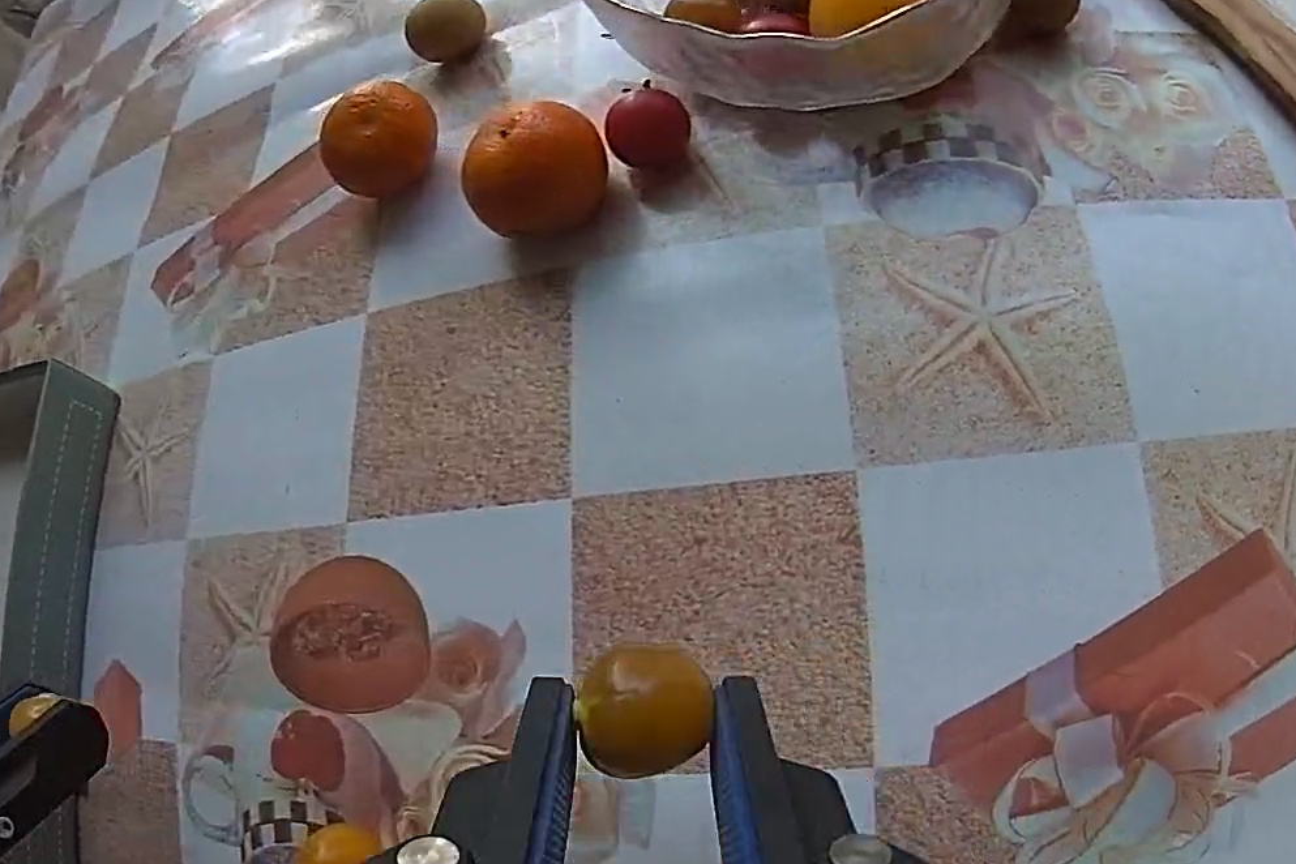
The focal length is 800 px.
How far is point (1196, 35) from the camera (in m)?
0.168
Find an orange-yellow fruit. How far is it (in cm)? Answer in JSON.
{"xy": [646, 710], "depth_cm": 10.8}
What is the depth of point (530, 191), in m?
0.187
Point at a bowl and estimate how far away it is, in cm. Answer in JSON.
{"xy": [796, 58], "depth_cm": 15.8}
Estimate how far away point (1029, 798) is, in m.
0.144
